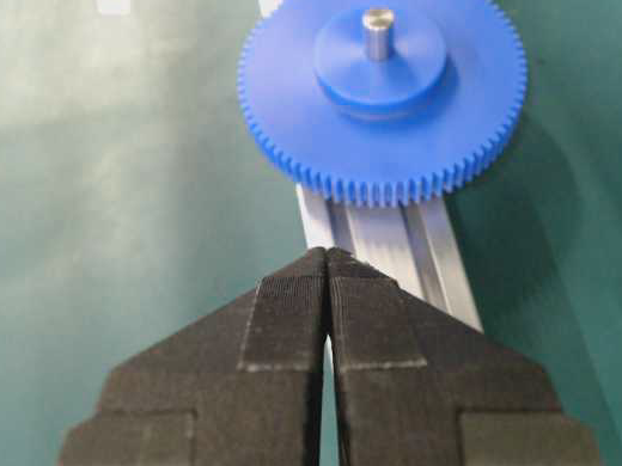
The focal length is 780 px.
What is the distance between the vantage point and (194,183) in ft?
1.210

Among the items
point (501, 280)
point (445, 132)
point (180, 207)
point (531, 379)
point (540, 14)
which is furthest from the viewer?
point (540, 14)

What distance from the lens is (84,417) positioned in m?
0.318

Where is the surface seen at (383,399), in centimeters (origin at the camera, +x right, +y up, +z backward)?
(0.8, -1.9, -9.0)

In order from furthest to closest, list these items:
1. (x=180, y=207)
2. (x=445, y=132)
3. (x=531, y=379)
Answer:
(x=180, y=207) → (x=445, y=132) → (x=531, y=379)

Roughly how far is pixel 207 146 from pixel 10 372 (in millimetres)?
136

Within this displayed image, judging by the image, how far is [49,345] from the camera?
0.335 m

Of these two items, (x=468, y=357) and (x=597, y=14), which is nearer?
(x=468, y=357)

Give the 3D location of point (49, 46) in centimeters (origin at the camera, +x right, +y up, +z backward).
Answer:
(-14.0, 10.1, -42.3)

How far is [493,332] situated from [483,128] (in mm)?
85

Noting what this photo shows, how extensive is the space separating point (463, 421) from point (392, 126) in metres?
0.222

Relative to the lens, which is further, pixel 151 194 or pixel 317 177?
pixel 151 194

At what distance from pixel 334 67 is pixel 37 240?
0.164 metres

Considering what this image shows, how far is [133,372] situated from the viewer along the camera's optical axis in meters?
0.093

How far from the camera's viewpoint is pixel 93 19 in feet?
1.409

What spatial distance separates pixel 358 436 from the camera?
8.8cm

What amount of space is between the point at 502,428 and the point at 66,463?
4.5 cm

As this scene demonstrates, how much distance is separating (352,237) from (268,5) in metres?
0.138

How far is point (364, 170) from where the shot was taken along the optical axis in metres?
0.287

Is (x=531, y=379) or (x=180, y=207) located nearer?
(x=531, y=379)

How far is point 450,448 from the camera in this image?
7.8cm

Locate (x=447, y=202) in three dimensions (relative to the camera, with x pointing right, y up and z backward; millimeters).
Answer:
(62, 14, -349)

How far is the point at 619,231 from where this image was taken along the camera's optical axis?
33.4cm
